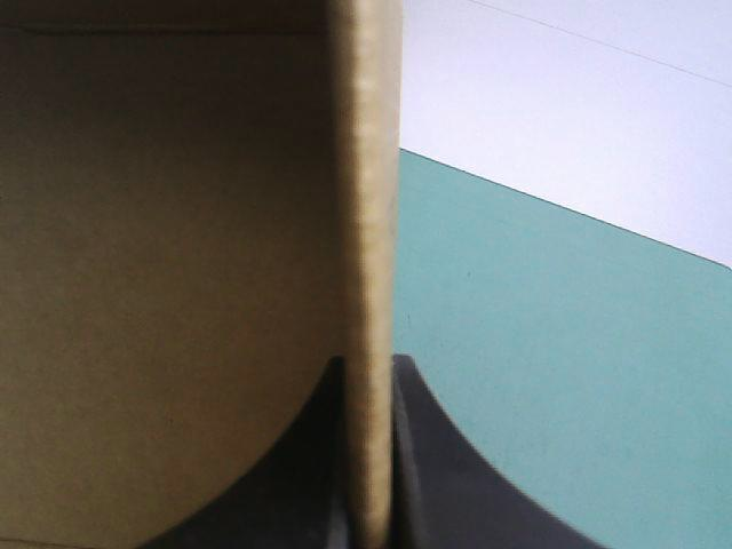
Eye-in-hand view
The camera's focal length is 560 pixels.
How much is the distance from the counter located at column 549, row 342 to the floor located at column 549, row 103, in meters?
The direct distance between the counter located at column 549, row 342 and the floor located at column 549, row 103 works out to 0.282 m.
I want the one farther from the camera, the counter located at column 549, row 342 or the floor located at column 549, row 103.
Of the counter located at column 549, row 342 and the floor located at column 549, row 103, the one sitting further away is the floor.
How far is the box located at column 170, row 229 from me, looking through this camera, in meters?
The distance between the lens and the box located at column 170, row 229 is 0.177 m.
is the camera less than 0.3 m away from pixel column 517, row 227
Reply YES or NO.
NO.
